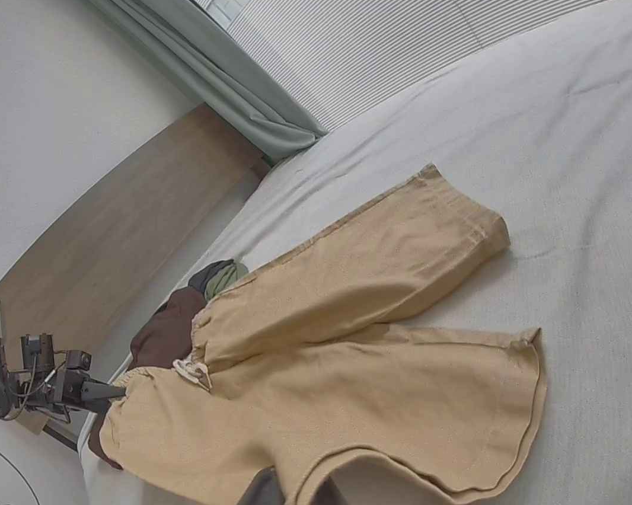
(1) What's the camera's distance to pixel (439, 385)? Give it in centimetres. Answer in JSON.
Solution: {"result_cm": 18.2}
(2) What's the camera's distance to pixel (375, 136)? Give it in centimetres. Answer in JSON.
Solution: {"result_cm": 78.5}
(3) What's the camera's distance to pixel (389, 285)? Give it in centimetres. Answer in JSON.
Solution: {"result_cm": 26.5}
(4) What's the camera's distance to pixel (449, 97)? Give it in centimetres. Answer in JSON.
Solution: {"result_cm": 65.1}
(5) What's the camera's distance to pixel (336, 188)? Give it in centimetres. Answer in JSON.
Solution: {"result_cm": 65.3}
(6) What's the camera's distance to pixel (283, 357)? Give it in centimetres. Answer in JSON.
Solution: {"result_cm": 31.4}
